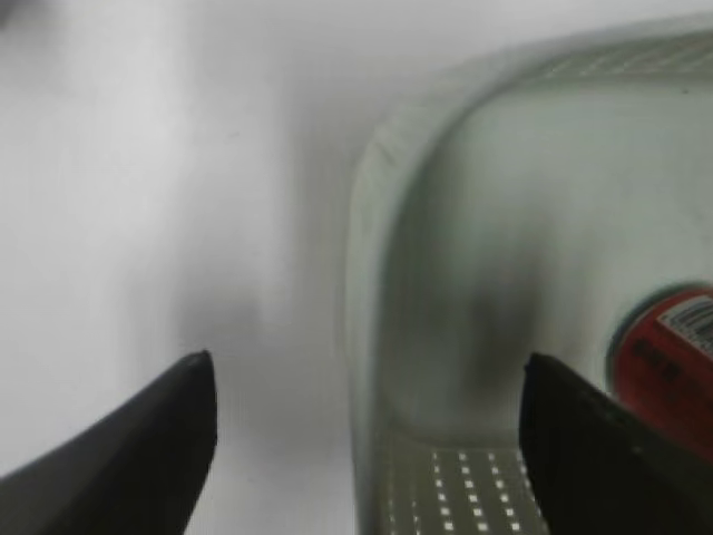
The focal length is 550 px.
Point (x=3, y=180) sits 6.2 inches from the camera.
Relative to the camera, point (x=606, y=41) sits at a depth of 6.8 inches.
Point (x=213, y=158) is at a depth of 6.5 inches.
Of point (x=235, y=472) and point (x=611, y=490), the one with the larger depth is point (x=235, y=472).
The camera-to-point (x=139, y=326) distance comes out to 6.9 inches.
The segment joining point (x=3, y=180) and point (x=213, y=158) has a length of 2.3 inches.
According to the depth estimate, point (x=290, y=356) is 7.4 inches from the camera.
